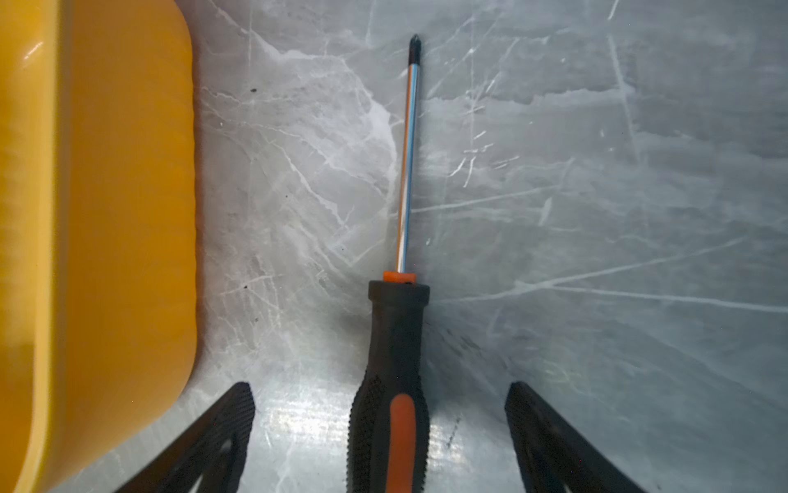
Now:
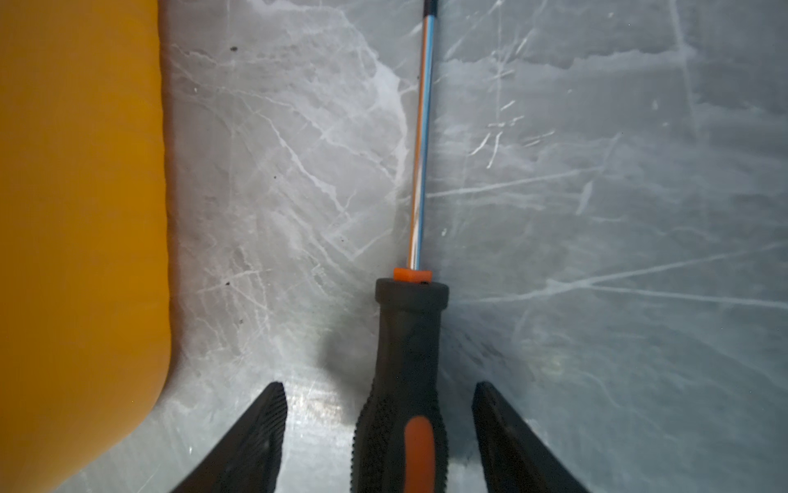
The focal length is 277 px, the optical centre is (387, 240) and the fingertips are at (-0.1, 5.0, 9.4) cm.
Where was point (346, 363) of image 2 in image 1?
[345, 355]
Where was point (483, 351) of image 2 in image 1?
[462, 344]
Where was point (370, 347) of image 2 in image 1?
[365, 340]
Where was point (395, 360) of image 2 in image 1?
[383, 349]
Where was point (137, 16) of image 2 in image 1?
[177, 67]
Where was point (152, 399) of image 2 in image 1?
[178, 388]
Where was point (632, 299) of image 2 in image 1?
[588, 298]
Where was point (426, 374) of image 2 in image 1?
[410, 362]
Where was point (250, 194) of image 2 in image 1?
[265, 210]
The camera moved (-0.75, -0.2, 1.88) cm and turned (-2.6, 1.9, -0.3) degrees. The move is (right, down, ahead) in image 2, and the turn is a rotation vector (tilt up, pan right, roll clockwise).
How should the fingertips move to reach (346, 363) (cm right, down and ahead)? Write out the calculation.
In image 1: (345, 355)
Lens distortion: small
Corrected for the turn = (345, 355) rotated by (2.6, -1.9, 0.3) degrees = (336, 341)
Parallax in y = 341 - 363 = -22 px
Pixels from centre = 341 - 240 = 101 px
Depth = (focal length * move down - pixels from centre * move ahead) / parallax = (277 * (-0.2) - 101 * 1.88) / (-22) = (-55.4 - 189.88) / (-22) = -245.28 / (-22) = 11.1 cm
Right of the camera ~ -1.6 cm
Down from the camera ~ 4.6 cm
From the fingertips = (right, down, depth) - fingertips = (-1.6, 4.6, 11.1) - (-0.1, 5.0, 9.4) = (-1.5, -0.4, 1.7) cm
Would the fingertips close on that exact spot? no
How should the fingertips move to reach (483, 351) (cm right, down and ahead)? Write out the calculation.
In image 1: (462, 344)
Lens distortion: small
Corrected for the turn = (462, 344) rotated by (2.6, -1.9, 0.3) degrees = (451, 329)
Parallax in x = 451 - 483 = -32 px
Pixels from centre = 451 - 387 = 64 px
Depth = (focal length * move right - pixels from centre * move ahead) / parallax = (277 * (-0.75) - 64 * 1.88) / (-32) = (-207.75 - 120.32) / (-32) = -328.07 / (-32) = 10.3 cm
Right of the camera ~ 3.6 cm
Down from the camera ~ 3.8 cm
From the fingertips = (right, down, depth) - fingertips = (3.6, 3.8, 10.3) - (-0.1, 5.0, 9.4) = (3.7, -1.2, 0.9) cm
Would the fingertips close on that exact spot? maybe
